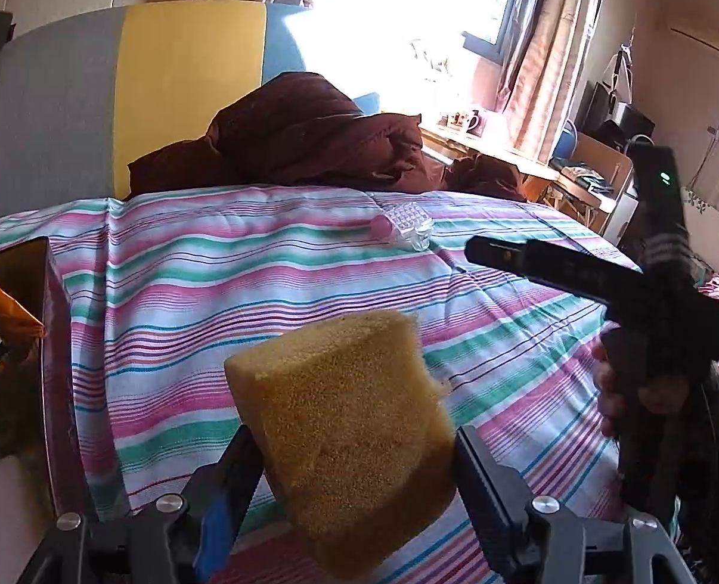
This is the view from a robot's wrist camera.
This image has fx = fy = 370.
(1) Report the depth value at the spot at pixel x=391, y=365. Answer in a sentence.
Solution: I'd say 10.2 centimeters.
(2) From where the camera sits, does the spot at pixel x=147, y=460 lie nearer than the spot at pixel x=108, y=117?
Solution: Yes.
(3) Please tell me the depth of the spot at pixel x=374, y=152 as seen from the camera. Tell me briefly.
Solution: 44.4 centimeters.
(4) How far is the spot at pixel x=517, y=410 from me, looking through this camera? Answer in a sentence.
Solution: I'd estimate 21.6 centimeters.
